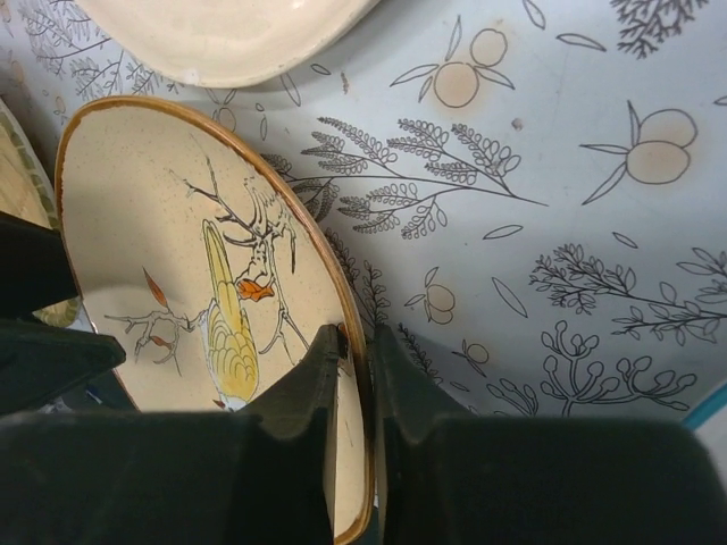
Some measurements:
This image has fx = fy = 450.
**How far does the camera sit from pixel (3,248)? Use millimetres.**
218 millimetres

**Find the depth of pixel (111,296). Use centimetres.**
23.3 centimetres

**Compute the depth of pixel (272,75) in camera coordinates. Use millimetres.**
121 millimetres

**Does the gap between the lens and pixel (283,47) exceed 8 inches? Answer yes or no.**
No

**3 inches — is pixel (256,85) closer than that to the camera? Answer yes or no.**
No

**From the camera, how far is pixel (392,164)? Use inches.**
5.0 inches

